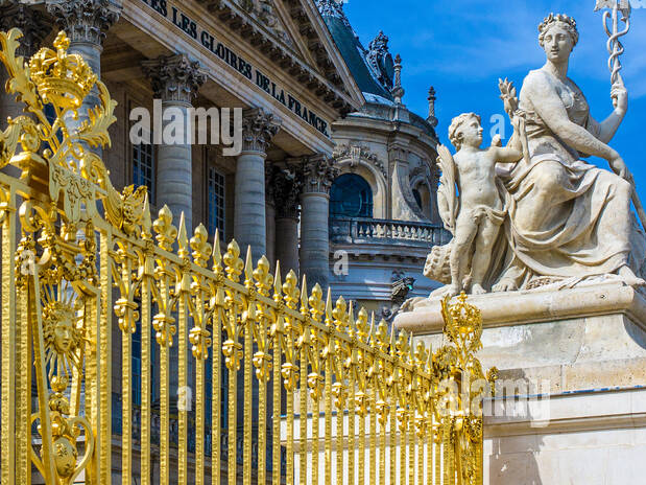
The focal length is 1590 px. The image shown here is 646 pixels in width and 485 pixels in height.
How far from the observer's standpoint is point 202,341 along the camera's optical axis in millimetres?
6285

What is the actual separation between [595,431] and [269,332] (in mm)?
1954

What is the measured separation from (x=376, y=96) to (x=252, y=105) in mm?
31911

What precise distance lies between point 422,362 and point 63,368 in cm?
329

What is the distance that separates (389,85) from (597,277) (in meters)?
66.0

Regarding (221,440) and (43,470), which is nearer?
(43,470)

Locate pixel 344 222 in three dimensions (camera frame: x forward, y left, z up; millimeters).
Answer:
(57581, -783, 737)

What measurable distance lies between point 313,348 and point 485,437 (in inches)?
57.4

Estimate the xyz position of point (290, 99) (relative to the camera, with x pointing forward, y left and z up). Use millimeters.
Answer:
(41995, 849, 3764)

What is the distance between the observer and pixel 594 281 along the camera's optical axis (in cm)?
853

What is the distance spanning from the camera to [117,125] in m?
34.6

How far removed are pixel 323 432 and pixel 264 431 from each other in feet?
4.06

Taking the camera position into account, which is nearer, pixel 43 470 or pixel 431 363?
pixel 43 470

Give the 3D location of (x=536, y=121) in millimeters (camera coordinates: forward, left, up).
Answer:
(8975, -1188, 674)

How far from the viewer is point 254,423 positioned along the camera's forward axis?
22.2 feet

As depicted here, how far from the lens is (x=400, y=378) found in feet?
26.4

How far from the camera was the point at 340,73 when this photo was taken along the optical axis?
145ft

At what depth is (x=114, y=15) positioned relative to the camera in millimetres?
32275

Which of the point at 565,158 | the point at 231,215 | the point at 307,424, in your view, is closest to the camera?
the point at 307,424

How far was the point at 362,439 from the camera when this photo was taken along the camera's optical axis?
7656 millimetres

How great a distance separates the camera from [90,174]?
5562mm

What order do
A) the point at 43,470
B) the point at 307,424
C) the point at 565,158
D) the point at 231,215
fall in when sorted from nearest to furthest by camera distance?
the point at 43,470, the point at 307,424, the point at 565,158, the point at 231,215

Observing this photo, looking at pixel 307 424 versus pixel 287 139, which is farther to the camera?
pixel 287 139
